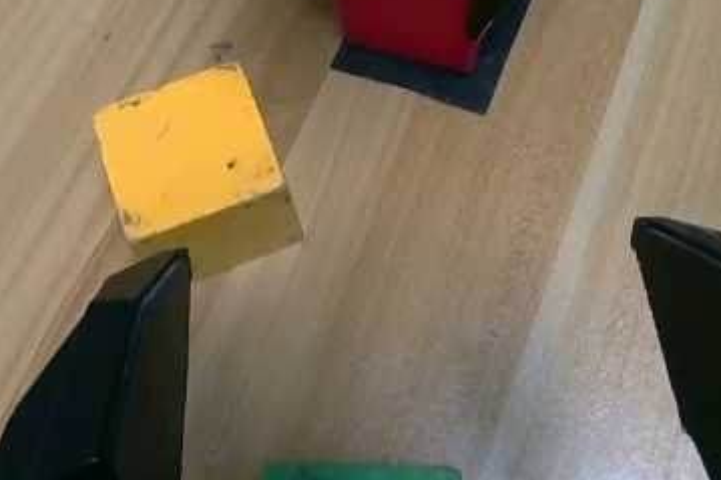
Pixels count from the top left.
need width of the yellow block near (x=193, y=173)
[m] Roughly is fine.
Something like 0.04 m.

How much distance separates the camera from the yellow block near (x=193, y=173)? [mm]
Around 191 mm.

